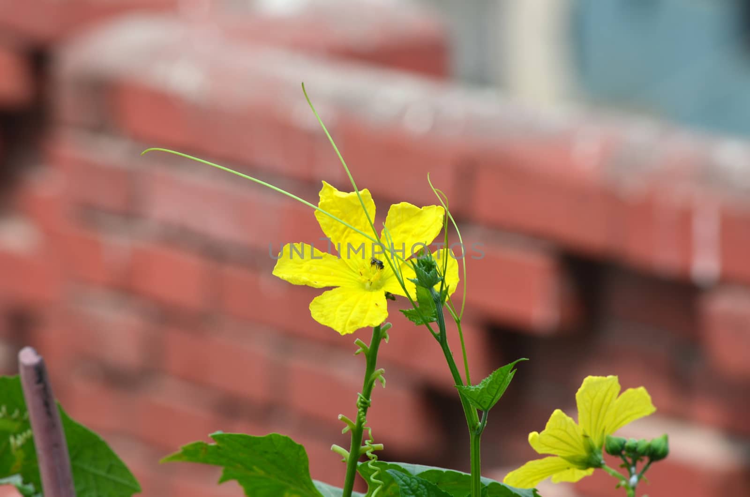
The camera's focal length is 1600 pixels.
How far does the yellow flower near (358, 259) lie from the point of view of this shot in centimetres?
Answer:
about 72.0 centimetres
How much distance separates the camera from the yellow flower petal near (352, 217) in centimetres?
Answer:
about 72.5 centimetres
How far off is point (339, 267) from whoever took this picture in centimetres?
Answer:
about 71.7 centimetres
Which is the more distant of point (11, 404) and the green leaf near (489, 387)?
Answer:
point (11, 404)
